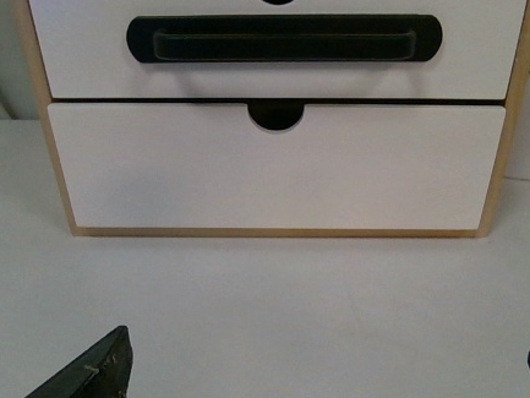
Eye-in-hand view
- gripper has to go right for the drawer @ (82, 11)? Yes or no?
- No.
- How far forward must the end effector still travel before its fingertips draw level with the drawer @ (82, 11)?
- 26.7 cm.
